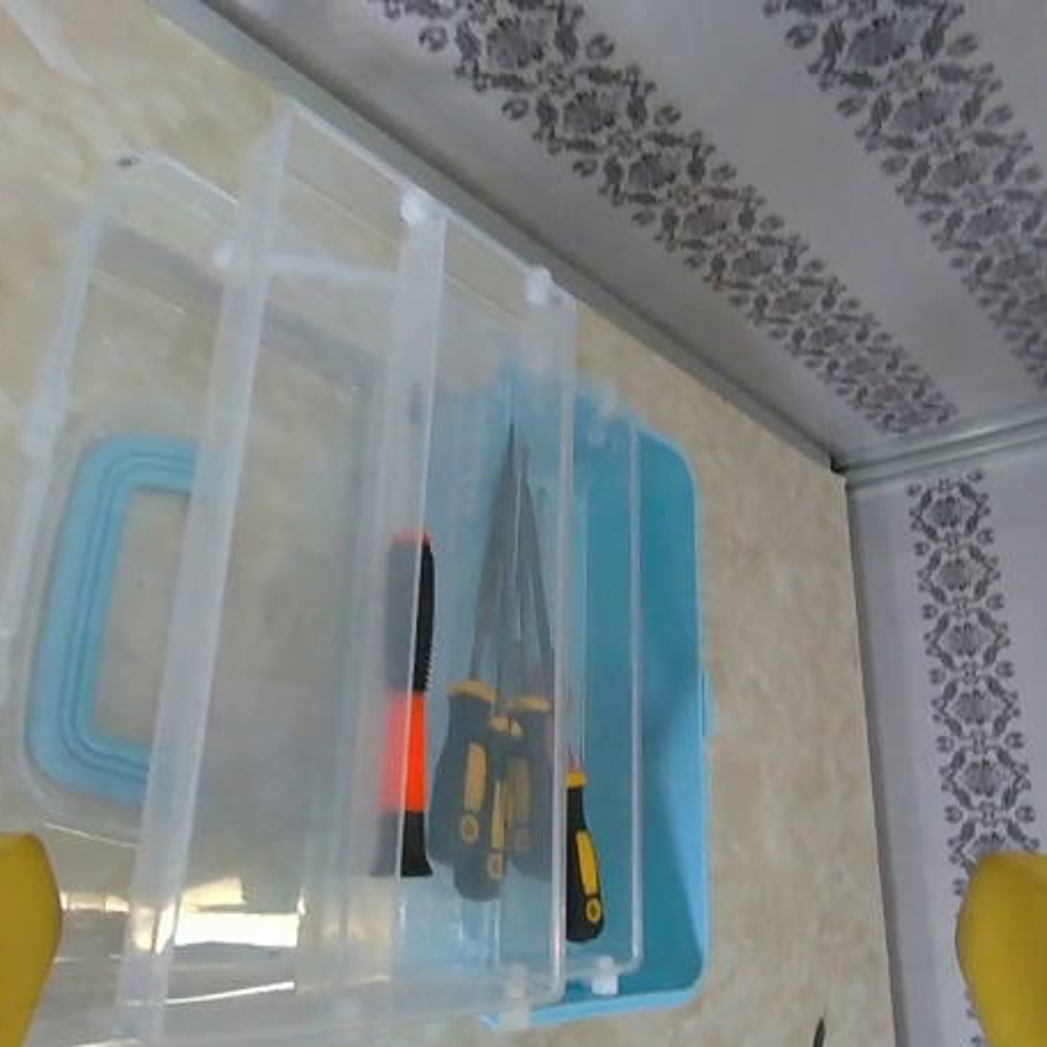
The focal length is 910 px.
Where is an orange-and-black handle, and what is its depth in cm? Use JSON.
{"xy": [413, 562], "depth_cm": 25.5}
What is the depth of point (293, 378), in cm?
38.6
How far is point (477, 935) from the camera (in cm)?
26.6
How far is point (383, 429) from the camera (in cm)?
27.1
